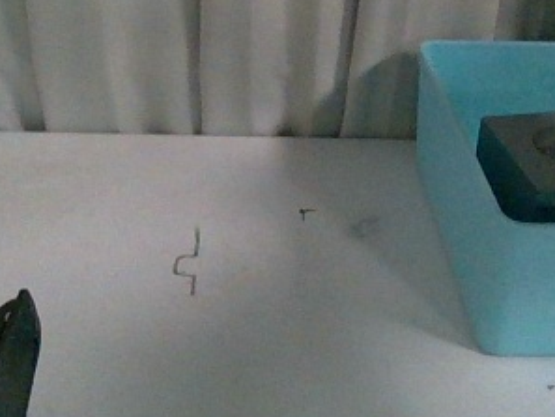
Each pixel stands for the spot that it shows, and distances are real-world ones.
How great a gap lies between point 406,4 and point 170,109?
0.215m

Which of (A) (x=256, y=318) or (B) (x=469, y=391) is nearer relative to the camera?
(B) (x=469, y=391)

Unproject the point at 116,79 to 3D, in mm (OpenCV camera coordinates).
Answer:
(-133, -106, 608)

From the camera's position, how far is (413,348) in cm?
45.7

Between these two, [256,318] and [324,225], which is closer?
[256,318]

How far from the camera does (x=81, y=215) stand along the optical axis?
1.808 feet

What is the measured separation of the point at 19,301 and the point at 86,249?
1.423ft

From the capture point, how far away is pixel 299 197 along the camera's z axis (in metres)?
0.576

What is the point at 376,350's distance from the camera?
17.89 inches

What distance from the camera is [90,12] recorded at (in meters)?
0.566

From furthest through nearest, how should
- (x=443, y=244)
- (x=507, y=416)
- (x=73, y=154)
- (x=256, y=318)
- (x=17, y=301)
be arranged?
(x=73, y=154) > (x=443, y=244) > (x=256, y=318) > (x=507, y=416) > (x=17, y=301)

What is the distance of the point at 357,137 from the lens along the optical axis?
0.650 meters

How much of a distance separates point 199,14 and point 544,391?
1.189 feet

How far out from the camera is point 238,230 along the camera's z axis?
21.37 inches

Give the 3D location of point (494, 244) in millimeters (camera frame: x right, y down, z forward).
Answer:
(119, 19, 414)

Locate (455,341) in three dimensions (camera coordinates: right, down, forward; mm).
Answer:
(108, 80, 464)

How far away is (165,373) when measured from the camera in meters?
0.437

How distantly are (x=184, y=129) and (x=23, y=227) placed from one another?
17.0cm

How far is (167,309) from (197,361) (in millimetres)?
48

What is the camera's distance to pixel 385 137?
2.135ft

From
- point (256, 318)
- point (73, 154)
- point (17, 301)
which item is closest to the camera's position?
point (17, 301)

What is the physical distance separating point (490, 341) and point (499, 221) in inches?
3.41

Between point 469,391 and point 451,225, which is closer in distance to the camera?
point 469,391
